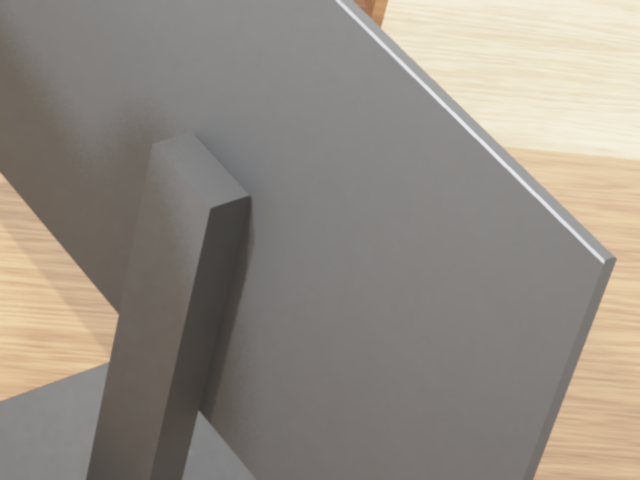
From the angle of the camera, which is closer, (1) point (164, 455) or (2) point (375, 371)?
(2) point (375, 371)

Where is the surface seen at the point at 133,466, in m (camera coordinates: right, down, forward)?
(-0.108, 0.131, 1.392)

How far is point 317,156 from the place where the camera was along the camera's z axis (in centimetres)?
120.0

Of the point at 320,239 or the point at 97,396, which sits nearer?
the point at 320,239

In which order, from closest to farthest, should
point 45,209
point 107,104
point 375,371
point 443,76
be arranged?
point 375,371 → point 107,104 → point 45,209 → point 443,76

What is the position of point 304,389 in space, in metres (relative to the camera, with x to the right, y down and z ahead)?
(-0.008, 0.079, 1.270)

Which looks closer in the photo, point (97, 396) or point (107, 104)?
point (107, 104)

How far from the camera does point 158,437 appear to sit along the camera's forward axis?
1358 millimetres

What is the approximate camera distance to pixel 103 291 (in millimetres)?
1419

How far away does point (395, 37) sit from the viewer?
331.5 cm

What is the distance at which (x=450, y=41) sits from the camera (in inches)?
131.26

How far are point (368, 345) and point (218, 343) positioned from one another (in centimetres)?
14.3

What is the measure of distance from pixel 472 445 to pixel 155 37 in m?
0.293

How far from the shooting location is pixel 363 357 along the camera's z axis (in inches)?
47.91

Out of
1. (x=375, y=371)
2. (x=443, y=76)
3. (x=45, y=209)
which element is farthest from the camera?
(x=443, y=76)

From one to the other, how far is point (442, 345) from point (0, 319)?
474 mm

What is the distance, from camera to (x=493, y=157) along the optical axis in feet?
3.565

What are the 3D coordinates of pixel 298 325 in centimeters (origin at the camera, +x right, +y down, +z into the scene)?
(-1.1, 4.5, 125.8)

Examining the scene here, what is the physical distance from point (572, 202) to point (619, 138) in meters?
1.510

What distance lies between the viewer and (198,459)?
4.863ft

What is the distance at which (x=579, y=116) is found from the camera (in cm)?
326.5

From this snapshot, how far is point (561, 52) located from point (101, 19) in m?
2.089

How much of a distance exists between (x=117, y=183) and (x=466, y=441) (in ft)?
1.000
